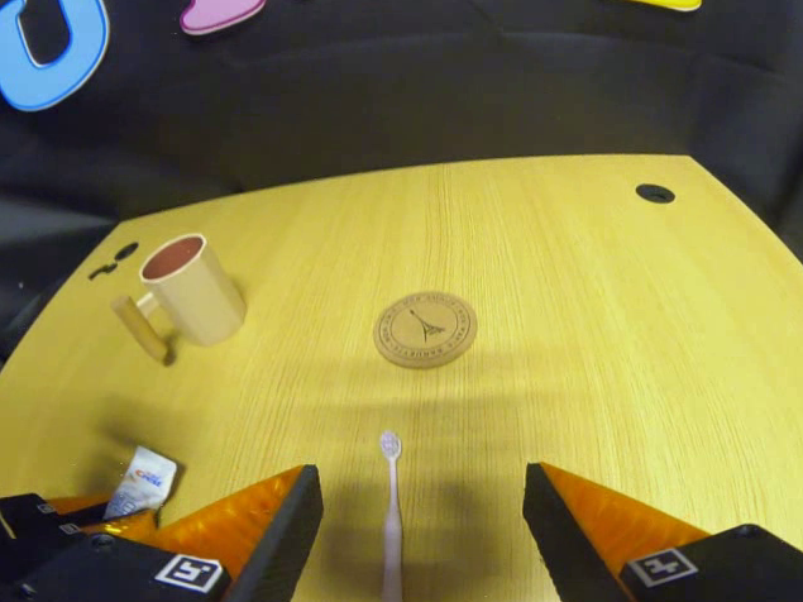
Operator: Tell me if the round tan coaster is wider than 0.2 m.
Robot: No.
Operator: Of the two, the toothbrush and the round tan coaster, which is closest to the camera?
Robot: The toothbrush.
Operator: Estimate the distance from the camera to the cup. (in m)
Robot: 0.33 m.
